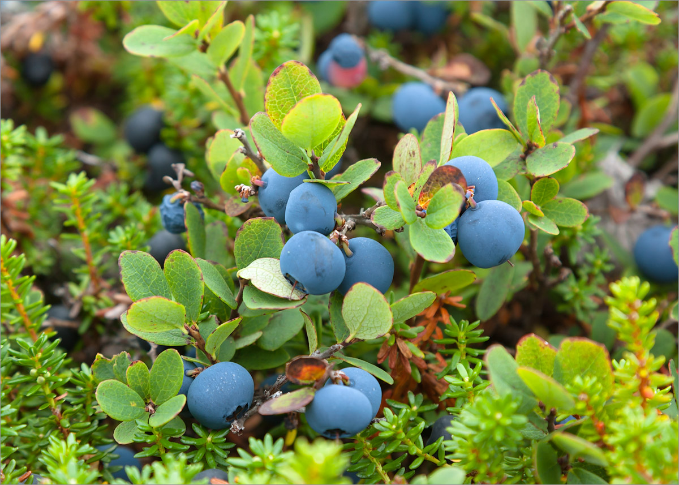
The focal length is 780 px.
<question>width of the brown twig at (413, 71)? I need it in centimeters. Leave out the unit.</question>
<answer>0.2</answer>
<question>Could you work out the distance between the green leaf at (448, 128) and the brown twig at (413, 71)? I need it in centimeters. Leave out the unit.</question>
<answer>6.3</answer>
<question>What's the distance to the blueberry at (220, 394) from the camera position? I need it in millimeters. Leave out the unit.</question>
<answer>103</answer>
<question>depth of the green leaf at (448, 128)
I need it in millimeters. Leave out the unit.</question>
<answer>108</answer>
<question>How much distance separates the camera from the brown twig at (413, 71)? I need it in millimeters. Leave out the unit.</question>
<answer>167</answer>
